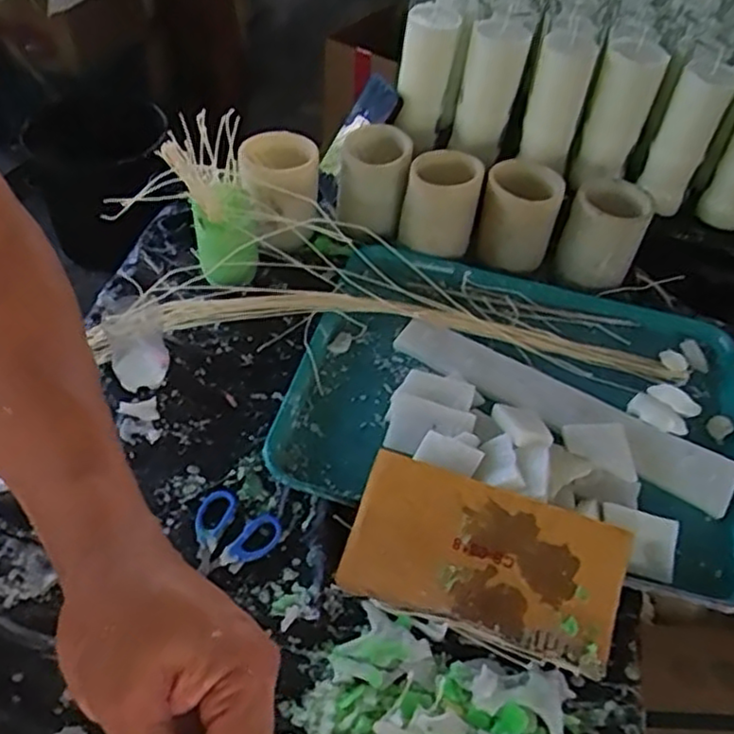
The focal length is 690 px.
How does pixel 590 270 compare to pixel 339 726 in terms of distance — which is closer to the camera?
pixel 339 726

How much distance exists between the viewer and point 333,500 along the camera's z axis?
24.44 inches

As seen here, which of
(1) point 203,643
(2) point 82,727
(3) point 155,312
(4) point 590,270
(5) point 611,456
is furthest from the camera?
(4) point 590,270

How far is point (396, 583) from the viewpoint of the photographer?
0.579 m

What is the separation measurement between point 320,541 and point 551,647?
0.208 m

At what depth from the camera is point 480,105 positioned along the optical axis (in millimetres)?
936

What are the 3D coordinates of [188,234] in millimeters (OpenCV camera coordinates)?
(-227, -169, 873)

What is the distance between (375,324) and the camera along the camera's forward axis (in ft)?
2.528

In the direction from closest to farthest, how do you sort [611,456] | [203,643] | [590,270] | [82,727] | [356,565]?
[203,643]
[82,727]
[356,565]
[611,456]
[590,270]

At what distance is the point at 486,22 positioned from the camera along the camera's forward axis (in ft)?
3.005

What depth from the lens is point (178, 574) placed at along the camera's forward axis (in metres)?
0.300

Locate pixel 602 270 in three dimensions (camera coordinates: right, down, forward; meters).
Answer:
(0.274, -0.112, 0.802)

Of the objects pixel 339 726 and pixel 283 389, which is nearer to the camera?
pixel 339 726

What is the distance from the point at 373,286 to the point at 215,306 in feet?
0.585

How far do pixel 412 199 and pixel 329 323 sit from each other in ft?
0.598

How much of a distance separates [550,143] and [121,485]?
2.662 ft

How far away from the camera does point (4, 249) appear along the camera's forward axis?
14.29 inches

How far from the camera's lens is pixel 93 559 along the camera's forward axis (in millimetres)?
291

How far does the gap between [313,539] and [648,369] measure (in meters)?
0.399

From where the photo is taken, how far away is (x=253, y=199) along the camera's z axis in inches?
30.31

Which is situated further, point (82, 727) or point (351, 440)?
point (351, 440)

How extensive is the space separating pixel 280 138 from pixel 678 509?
61.6 cm

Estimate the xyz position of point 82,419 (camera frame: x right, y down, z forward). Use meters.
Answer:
(-0.137, 0.025, 0.332)
